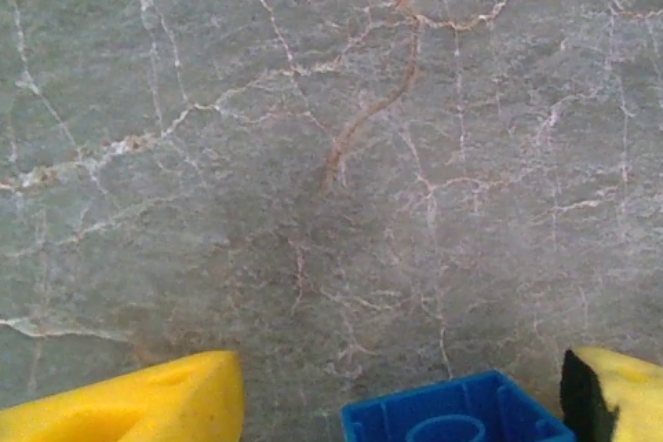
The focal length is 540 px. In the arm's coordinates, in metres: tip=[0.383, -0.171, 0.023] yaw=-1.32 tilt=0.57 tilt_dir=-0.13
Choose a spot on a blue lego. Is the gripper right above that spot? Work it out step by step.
Blue lego: pixel (470, 441)
Going straight down, the gripper lands at: (387, 363)
Gap right in the image ≈ 0.009 m
Gap up in the image ≈ -0.006 m
Image right, in the arm's axes = (cos(yaw), sin(yaw)) = (cos(-1.32), sin(-1.32)) = (0.248, -0.969)
Image up, in the arm's axes = (-sin(yaw), cos(yaw)) = (0.969, 0.248)
Move = gap right × image right + gap up × image up = 0.009 × (0.248, -0.969) + (-0.006) × (0.969, 0.248) = (-0.004, -0.010) m
Target = tip + move = (0.383, -0.171) + (-0.004, -0.010) = (0.379, -0.181) m
Length of the move = √((-0.004)² + (-0.010)²) = 0.011 m
Lined up (within 0.02 m)? 0.011 < 0.02, so yes
